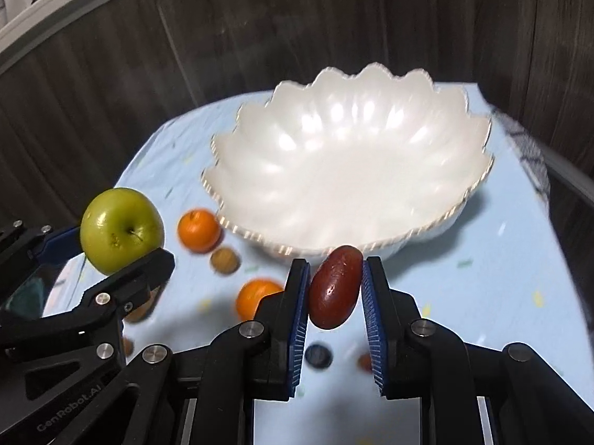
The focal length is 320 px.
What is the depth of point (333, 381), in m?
0.20
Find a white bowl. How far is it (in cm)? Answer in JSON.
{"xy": [372, 160], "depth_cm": 36.2}
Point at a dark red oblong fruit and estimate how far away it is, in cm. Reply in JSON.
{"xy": [334, 288], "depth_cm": 10.4}
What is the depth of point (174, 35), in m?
0.49
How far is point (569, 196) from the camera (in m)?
0.39
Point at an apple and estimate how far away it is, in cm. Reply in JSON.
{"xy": [121, 227], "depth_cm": 12.8}
